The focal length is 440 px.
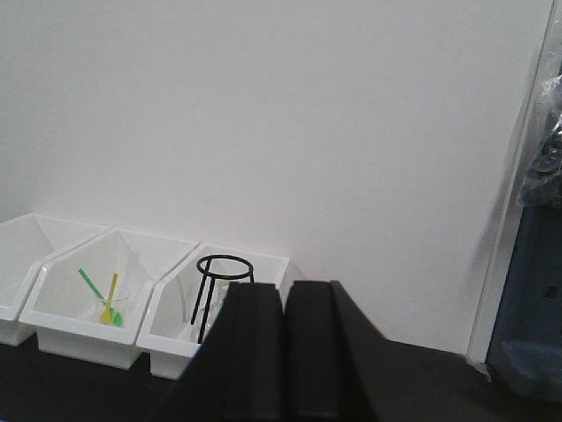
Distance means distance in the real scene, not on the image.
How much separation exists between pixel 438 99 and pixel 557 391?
433mm

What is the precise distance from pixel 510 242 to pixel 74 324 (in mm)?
619

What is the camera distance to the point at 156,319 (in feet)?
1.849

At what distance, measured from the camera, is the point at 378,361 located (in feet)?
0.269

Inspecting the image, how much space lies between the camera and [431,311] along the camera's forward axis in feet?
2.370

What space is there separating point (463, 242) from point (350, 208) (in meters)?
0.182

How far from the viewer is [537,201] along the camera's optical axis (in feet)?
1.873

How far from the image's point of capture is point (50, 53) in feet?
2.338

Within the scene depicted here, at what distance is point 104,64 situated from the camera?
70.4cm

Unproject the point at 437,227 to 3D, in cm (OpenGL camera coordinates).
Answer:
(24.4, -2.6, -69.0)

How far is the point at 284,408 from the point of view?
2.84 inches

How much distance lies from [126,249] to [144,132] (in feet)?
0.663

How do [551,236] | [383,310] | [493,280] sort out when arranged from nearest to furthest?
1. [551,236]
2. [493,280]
3. [383,310]

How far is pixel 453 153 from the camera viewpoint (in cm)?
66.1

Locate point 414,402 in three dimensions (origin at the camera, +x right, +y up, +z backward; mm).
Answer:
(21, -30, -69)

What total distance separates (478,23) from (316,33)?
22.8 cm

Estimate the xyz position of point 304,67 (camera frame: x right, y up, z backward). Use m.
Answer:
(0.035, 0.219, -0.662)

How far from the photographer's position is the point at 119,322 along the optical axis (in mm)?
664

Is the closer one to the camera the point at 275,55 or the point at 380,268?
the point at 275,55

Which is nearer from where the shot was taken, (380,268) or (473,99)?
(473,99)

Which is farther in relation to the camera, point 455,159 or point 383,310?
point 383,310

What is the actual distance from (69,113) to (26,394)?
0.437 metres

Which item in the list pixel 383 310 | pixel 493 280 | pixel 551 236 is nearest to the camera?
pixel 551 236
